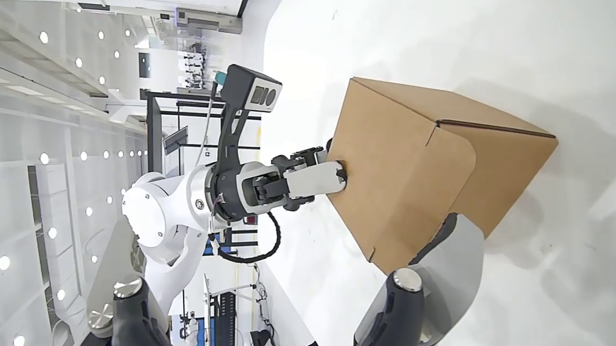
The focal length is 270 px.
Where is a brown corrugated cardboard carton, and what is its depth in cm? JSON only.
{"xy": [422, 154], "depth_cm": 11.8}
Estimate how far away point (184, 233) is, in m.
0.32
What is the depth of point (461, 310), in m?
0.07
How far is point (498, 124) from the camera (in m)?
0.11
